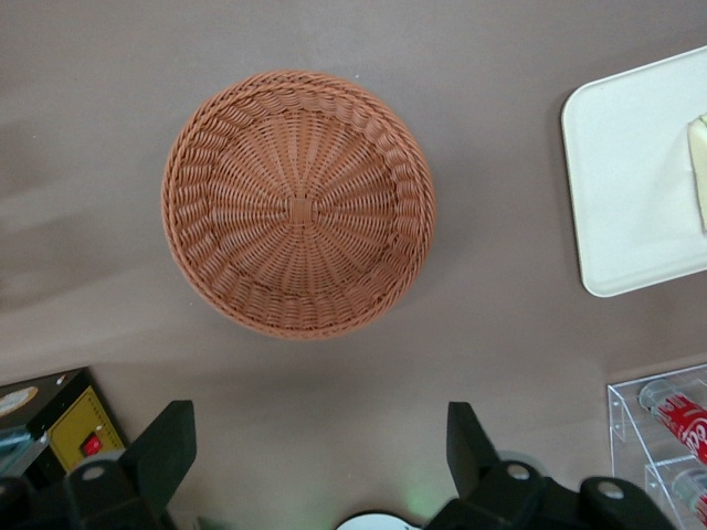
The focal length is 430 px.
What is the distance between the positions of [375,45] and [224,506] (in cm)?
68.9

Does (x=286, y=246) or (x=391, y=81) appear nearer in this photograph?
(x=391, y=81)

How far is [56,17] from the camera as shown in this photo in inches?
17.27

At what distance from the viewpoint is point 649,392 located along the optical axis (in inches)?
23.43

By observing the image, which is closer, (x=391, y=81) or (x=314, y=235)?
(x=391, y=81)

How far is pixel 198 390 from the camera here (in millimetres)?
598

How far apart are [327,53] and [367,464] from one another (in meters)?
0.56

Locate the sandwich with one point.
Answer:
[698, 166]

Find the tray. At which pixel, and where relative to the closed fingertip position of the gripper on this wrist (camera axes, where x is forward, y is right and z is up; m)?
[631,178], offset (0.345, 0.340, 0.163)

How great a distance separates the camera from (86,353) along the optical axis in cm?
57.3

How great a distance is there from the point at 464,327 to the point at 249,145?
35.5 centimetres

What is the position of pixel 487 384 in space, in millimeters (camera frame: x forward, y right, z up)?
(606, 186, -162)

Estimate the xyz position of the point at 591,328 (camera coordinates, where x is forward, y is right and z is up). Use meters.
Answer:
(0.579, 0.319, -0.078)

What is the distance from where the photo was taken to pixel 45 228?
51.3 centimetres

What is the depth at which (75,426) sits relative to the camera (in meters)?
0.53

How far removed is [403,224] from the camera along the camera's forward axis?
1.620ft

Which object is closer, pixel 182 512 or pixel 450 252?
pixel 450 252

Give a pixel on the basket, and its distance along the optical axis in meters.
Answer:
(295, 204), 0.500 meters

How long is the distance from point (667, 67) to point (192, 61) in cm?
51.5

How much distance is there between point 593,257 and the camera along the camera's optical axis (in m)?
0.54
